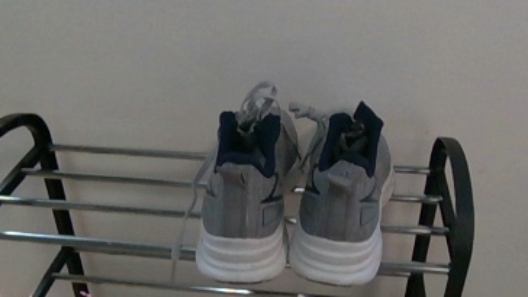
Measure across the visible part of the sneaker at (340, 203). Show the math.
Real size: about 15.2 cm
Endpoints: (340, 284), (342, 112)
Size in the image = sqrt((342 - 340)^2 + (284 - 112)^2) = 172 px
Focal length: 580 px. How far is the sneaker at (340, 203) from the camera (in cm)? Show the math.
Depth = focal length * real size / size in the image = 580 * 15.2 / 172 = 51.3 cm
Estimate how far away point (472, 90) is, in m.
0.62
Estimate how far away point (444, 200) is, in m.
0.58
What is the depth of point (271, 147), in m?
0.51
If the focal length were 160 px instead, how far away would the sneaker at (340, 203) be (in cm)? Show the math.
Depth = focal length * real size / size in the image = 160 * 15.2 / 172 = 14.1 cm
